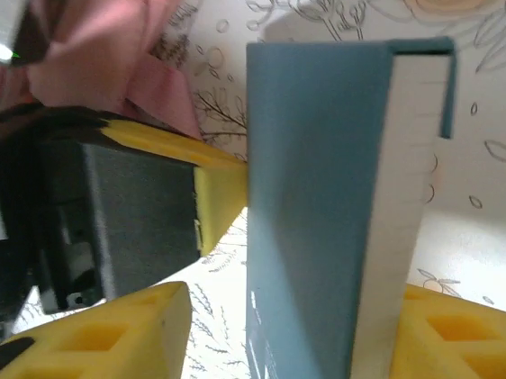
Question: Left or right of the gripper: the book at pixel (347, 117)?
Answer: right

